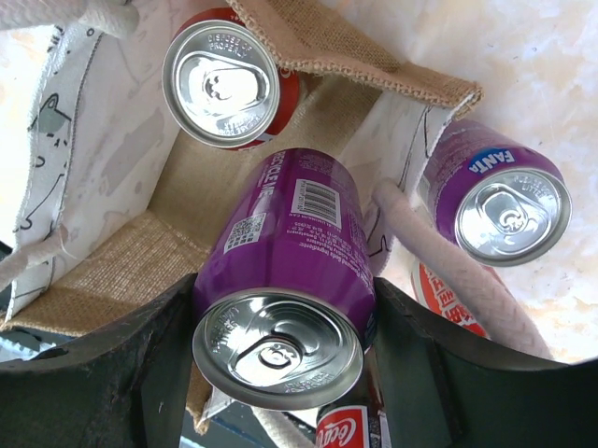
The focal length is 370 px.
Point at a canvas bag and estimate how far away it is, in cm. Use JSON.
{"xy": [164, 242], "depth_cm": 28.0}
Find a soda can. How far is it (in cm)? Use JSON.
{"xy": [283, 293], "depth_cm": 10.1}
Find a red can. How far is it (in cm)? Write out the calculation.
Pixel: (229, 95)
Opposite edges: (175, 37), (275, 134)
Size in pixels = √((275 - 175)² + (134 - 37)²) = 139 px
Physical size ≈ 6.0 cm
Distance from the camera = focal length · physical size / size in pixels = 370 · 6.0 / 139 = 16.0 cm
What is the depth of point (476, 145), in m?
0.192
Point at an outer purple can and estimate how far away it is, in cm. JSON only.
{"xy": [472, 158], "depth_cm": 18.3}
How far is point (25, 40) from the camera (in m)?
0.270
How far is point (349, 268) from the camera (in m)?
0.114
